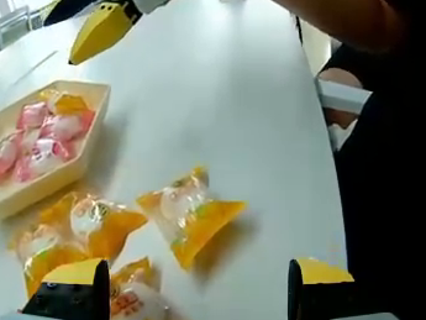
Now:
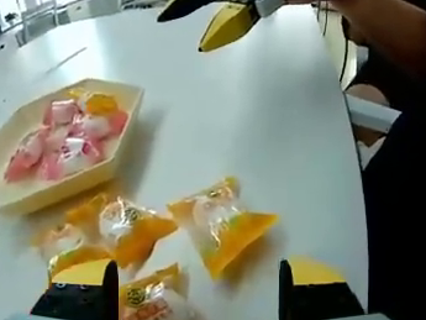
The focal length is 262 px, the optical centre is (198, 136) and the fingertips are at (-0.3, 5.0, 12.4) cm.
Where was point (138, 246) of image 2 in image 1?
[109, 241]
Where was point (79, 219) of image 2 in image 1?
[52, 219]
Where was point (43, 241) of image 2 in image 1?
[19, 243]
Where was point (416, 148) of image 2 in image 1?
[390, 126]
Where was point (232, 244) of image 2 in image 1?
[200, 233]
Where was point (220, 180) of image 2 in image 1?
[188, 170]
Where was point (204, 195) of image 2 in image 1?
[171, 186]
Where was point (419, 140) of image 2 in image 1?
[392, 118]
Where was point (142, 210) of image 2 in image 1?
[111, 206]
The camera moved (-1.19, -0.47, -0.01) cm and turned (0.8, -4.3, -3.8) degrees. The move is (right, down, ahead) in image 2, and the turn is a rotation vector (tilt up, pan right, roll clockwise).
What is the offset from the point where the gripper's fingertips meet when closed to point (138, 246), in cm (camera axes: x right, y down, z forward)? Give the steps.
Same point in image 1: (109, 241)
Lens distortion: too large to triangulate
Estimated depth ≈ 15.5 cm
Right of the camera ≈ -3.8 cm
Down from the camera ≈ 7.1 cm
From the fingertips = (right, down, depth) - fingertips = (-3.8, 7.1, 15.5) - (-0.3, 5.0, 12.4) = (-3.5, 2.1, 3.1) cm
Between the fingers? no
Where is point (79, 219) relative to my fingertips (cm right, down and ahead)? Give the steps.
Same point in image 1: (52, 219)
Lens distortion: too large to triangulate
Estimated depth ≈ 16.6 cm
Right of the camera ≈ -8.5 cm
Down from the camera ≈ 5.9 cm
From the fingertips = (right, down, depth) - fingertips = (-8.5, 5.9, 16.6) - (-0.3, 5.0, 12.4) = (-8.2, 0.9, 4.2) cm
Between the fingers? no
